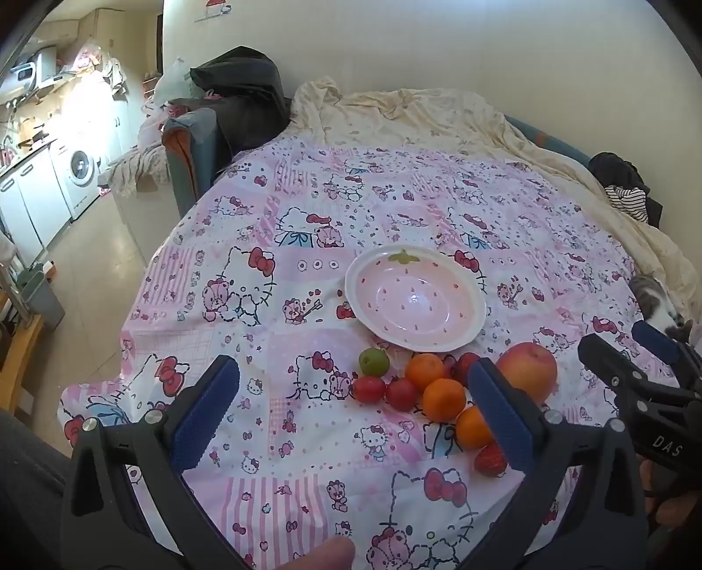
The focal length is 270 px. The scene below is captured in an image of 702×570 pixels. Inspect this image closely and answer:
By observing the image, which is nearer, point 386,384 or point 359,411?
point 359,411

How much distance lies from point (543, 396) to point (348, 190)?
531 millimetres

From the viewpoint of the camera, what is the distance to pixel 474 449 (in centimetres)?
20.1

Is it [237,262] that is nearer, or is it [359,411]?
[359,411]

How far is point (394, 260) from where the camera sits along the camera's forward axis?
0.420 m

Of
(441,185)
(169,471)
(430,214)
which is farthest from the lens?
(441,185)

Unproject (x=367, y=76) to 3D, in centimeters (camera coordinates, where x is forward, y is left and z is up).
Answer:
(129.4, -8.9, 123.8)

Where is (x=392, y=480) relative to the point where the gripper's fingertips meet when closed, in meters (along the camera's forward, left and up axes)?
(0.049, -0.034, -0.132)

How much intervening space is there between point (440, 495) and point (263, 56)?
1.663m

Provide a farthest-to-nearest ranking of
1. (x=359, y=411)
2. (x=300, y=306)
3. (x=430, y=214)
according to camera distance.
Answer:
(x=430, y=214) > (x=300, y=306) > (x=359, y=411)

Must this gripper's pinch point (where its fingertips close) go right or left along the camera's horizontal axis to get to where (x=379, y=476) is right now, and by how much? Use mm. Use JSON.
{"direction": "right", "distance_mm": 23}

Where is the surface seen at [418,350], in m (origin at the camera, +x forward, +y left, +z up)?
(0.285, -0.073, -0.077)

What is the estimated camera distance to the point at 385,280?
0.401 m

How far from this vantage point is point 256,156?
532 millimetres

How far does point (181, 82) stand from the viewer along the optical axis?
70.0cm

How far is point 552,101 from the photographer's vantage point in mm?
879

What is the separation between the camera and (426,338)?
328 millimetres

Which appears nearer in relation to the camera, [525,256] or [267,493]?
[267,493]

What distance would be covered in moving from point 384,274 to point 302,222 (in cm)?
17.6

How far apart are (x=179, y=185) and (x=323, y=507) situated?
61.1cm

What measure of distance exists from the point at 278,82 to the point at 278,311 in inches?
48.61

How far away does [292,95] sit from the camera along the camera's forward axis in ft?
4.132

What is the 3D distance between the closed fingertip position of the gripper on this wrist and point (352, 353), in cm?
17.0

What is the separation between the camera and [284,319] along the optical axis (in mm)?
333

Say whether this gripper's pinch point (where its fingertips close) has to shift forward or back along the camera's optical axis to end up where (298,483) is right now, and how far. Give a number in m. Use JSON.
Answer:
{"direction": "forward", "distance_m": 0.042}

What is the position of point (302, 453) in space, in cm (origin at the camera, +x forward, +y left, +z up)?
(20.5, 4.5, -15.5)

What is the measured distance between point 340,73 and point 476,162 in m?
1.023
